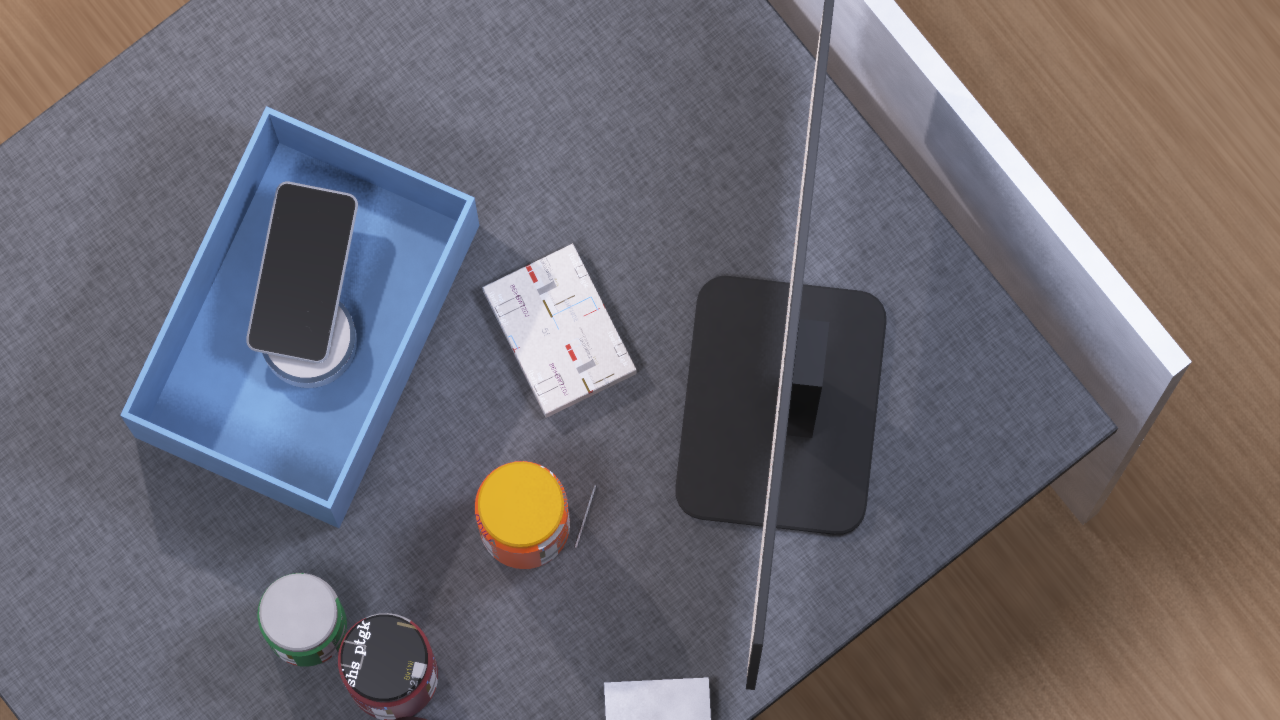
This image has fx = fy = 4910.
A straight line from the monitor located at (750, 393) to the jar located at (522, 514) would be 0.3 meters long.
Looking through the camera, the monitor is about 4.4 meters away.
